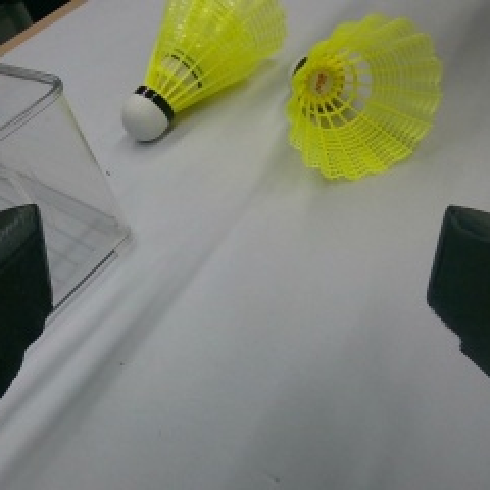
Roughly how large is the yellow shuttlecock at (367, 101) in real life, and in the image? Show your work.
Physical span ≈ 6.1 cm
Endpoints: (328, 40), (403, 157)
Apparent span = sqrt((403 - 328)^2 + (157 - 40)^2) = 139 px
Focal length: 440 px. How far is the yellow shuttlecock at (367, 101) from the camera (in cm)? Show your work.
Depth = focal length * physical span / apparent span = 440 * 6.1 / 139 = 19.3 cm
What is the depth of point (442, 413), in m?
0.128
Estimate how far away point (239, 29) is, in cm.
25.3
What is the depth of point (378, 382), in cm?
13.8
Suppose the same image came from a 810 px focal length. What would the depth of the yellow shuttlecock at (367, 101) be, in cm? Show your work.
Depth = focal length * physical span / apparent span = 810 * 6.1 / 139 = 35.5 cm
